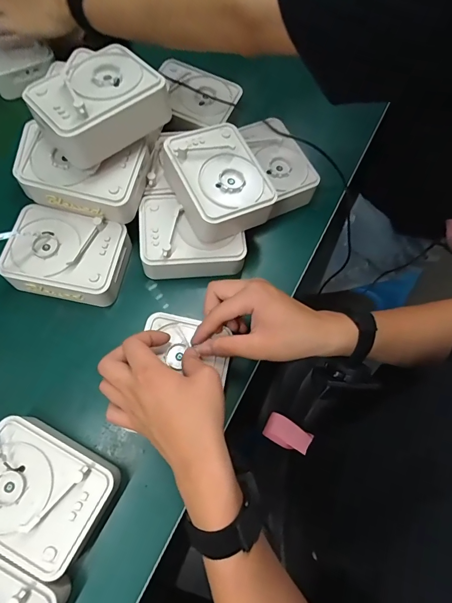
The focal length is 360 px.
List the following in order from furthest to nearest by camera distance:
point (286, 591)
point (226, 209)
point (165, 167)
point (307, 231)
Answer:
point (307, 231) > point (165, 167) > point (226, 209) > point (286, 591)

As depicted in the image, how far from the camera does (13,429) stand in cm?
34.5

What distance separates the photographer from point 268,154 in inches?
18.93

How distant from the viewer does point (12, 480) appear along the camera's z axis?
331mm

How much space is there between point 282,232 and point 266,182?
118 millimetres

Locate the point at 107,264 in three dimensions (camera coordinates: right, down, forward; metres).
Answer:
(-0.135, -0.042, 0.414)

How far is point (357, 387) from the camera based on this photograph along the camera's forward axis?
387 mm

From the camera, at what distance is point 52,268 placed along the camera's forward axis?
402 mm

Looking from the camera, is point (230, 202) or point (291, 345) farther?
point (230, 202)

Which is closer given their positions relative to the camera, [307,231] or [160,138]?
[160,138]

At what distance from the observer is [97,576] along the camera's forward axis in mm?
350

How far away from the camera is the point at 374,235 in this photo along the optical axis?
2.234 ft

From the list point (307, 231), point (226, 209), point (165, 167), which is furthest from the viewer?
point (307, 231)

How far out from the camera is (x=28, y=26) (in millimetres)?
490

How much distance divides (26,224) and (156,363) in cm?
24.0

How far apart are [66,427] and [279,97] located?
541 mm

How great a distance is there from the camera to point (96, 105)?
1.179 feet

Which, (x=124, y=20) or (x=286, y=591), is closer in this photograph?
(x=286, y=591)

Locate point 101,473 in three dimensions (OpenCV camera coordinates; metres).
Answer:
(-0.117, 0.161, 0.340)

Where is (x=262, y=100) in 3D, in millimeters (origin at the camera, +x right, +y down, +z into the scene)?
(58, -317, 572)

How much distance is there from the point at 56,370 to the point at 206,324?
178 mm

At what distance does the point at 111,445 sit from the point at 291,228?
36.7 centimetres

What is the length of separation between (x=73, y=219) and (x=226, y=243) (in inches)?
7.18
